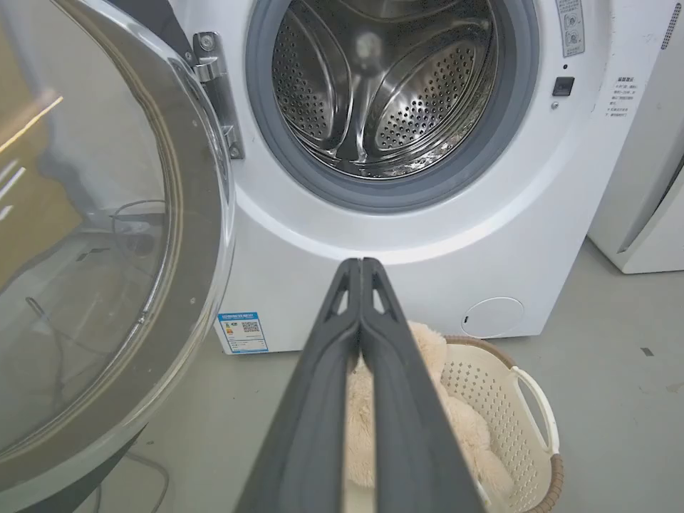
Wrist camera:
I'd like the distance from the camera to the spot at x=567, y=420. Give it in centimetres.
54.7 centimetres

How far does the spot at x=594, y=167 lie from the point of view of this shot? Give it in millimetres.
431 millimetres

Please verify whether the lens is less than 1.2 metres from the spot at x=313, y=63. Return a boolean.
true

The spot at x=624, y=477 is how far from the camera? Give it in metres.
0.471 metres

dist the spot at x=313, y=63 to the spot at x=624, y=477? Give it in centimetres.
88.4 centimetres

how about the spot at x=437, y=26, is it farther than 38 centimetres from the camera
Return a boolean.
true

